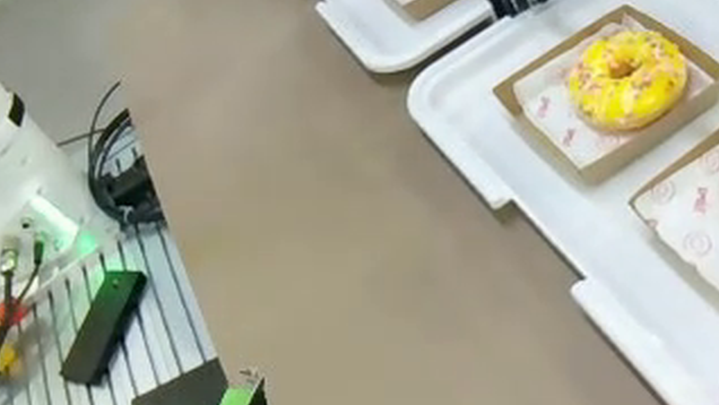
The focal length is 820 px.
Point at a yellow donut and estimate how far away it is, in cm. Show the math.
Location: (629, 78)
Opposite edges: (575, 106), (681, 53)
Span in the image = sqrt((681 - 575)**2 + (106 - 53)**2) = 119 px
True span ~ 9.2 cm
Depth = focal length * true span / span in the image = 820 * 9.2 / 119 = 63.4 cm
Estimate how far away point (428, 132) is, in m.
0.664
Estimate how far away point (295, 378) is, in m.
0.584
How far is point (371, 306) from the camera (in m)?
0.605
